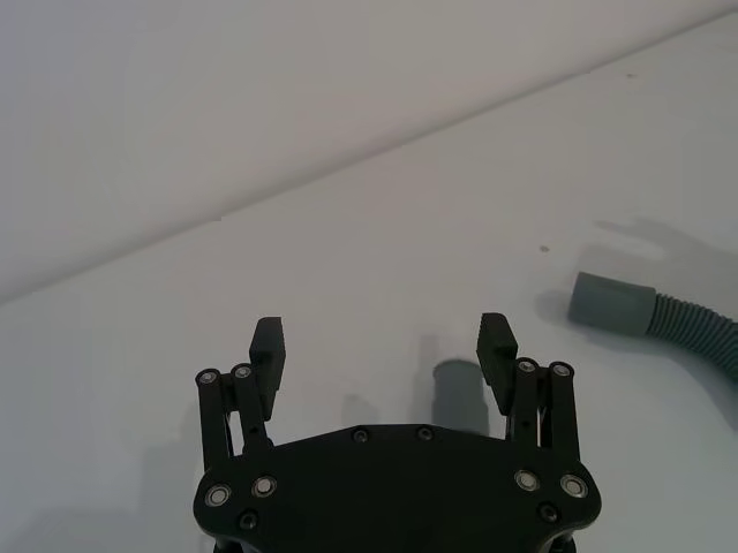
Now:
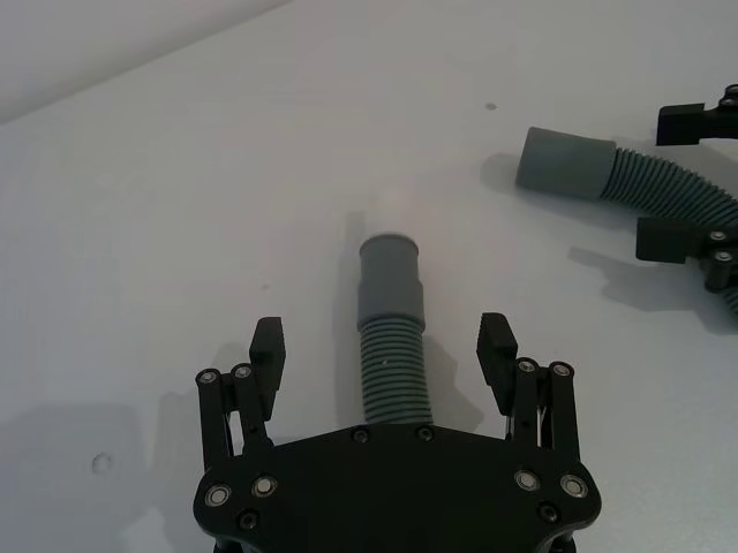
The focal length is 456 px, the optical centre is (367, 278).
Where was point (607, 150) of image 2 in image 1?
[648, 294]
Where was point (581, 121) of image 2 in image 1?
[624, 266]
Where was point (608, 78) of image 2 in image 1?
[647, 228]
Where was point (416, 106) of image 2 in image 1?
[479, 250]
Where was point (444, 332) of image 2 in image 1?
hidden
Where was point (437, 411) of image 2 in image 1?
hidden
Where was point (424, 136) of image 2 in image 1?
[486, 276]
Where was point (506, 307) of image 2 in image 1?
hidden
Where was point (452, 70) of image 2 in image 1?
[509, 220]
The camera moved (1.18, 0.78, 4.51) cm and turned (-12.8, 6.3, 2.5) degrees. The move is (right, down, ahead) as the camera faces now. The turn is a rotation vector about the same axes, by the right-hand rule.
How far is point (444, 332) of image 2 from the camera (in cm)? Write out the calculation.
Match in image 1: hidden, so can't triangulate
Estimated depth ≈ 19.0 cm
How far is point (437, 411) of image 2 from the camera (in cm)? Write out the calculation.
Match in image 1: hidden, so can't triangulate
Estimated depth ≈ 17.4 cm
